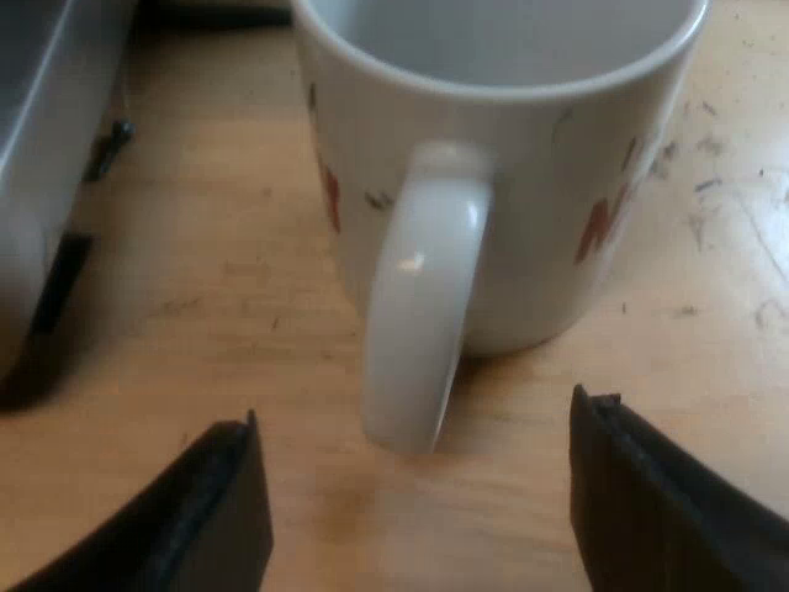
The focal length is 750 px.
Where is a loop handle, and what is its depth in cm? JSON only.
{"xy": [419, 308], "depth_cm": 12.7}
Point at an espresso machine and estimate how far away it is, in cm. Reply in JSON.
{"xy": [37, 185], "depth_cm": 19.1}
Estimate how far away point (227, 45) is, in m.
0.28
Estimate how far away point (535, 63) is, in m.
0.21
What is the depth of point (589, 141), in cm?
14.1
